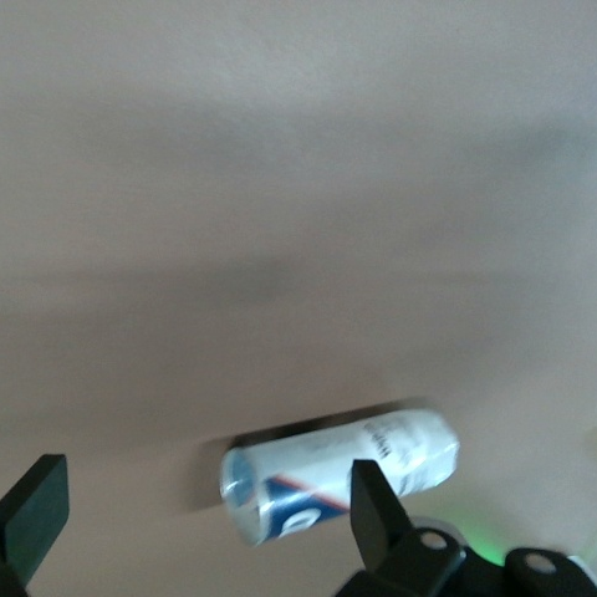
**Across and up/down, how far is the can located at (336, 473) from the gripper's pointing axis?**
8.7 cm right, 9.2 cm down

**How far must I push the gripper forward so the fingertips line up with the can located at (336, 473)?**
21.2 cm

